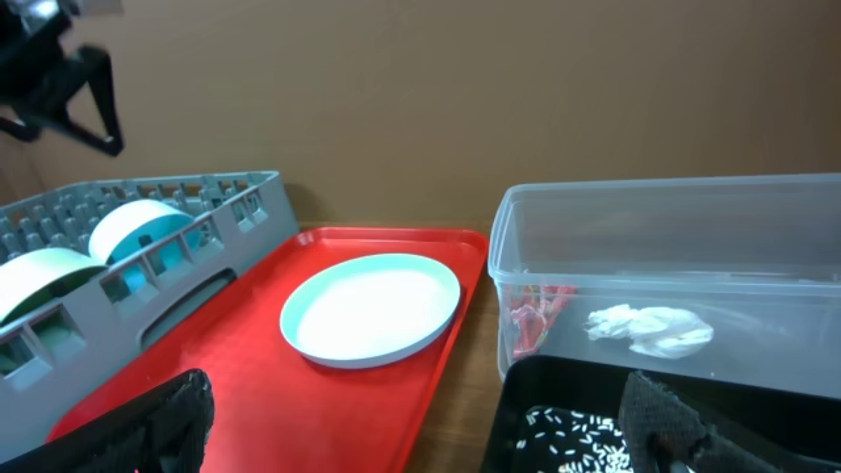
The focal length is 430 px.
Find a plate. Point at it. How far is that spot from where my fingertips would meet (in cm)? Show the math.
Where the fingertips would meet: at (415, 391), depth: about 9.5 cm
Plate: at (369, 310), depth: about 45.3 cm
Ahead = object depth - fingertip depth = 45.3 - 9.5 = 35.8 cm
Right of the fingertips: about -4.9 cm
Down from the fingertips: about 4.5 cm
Total distance = sqrt(ahead^2 + right^2 + down^2) = sqrt(35.8^2 + (-4.9)^2 + 4.5^2) = 36.4 cm
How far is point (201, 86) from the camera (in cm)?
65.3
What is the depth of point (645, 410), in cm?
8.5
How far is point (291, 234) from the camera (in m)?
0.659
